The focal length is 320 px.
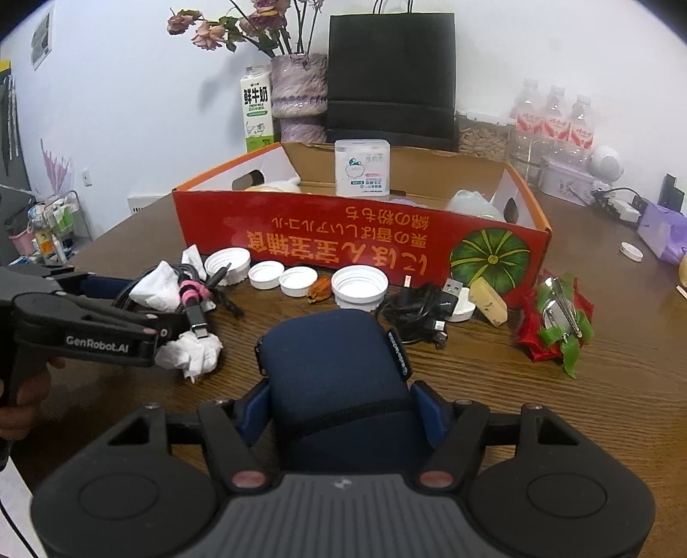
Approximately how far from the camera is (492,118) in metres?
0.47

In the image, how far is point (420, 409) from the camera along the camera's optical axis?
120 millimetres

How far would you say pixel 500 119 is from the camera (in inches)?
18.34

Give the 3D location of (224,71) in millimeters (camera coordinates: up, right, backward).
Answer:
(674, -338, -667)

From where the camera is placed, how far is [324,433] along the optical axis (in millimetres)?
115

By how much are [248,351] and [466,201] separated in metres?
0.22

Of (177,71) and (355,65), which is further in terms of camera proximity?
(177,71)

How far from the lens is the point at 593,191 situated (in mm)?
447

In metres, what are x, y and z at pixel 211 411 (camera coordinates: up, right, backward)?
(-0.030, -0.039, -0.085)

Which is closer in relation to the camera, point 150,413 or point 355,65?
point 150,413

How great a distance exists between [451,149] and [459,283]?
450mm

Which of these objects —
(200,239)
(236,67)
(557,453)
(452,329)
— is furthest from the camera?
(236,67)

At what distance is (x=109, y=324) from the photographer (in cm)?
12.9

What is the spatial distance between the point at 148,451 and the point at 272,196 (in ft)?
0.70

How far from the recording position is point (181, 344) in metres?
0.18

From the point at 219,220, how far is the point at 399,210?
16.3 cm

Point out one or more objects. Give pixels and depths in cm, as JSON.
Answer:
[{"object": "pale wedge-shaped block", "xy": [487, 301], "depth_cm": 20.8}, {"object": "dark blue soft pouch", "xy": [335, 374], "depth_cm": 12.8}, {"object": "small orange wrapper", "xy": [320, 290], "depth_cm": 24.1}, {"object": "black paper bag", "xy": [391, 77], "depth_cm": 49.2}]

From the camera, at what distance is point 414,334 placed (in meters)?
0.20
